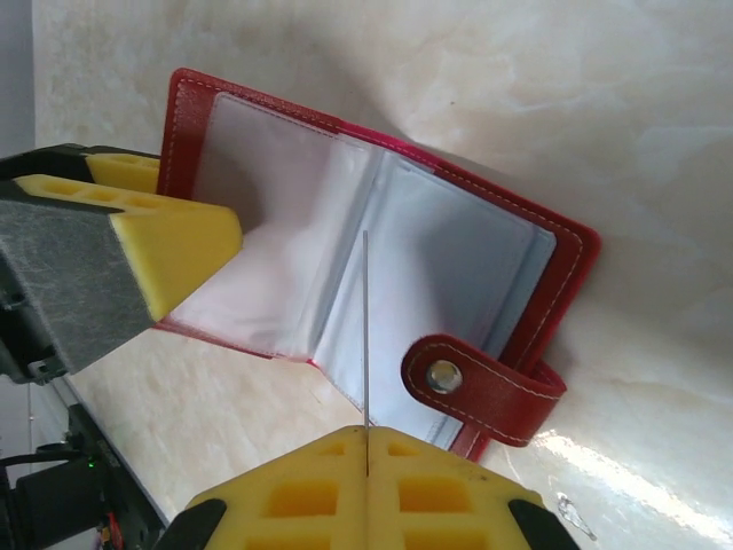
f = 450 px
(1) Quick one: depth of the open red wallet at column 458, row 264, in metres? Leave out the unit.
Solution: 0.15
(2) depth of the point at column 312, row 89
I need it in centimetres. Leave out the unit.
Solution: 19
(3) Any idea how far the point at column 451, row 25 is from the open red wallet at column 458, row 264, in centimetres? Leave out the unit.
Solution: 8
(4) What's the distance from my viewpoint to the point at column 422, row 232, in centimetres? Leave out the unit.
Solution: 15
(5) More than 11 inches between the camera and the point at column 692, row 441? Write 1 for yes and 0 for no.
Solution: 0
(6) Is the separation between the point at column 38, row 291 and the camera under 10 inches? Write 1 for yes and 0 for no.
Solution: 1
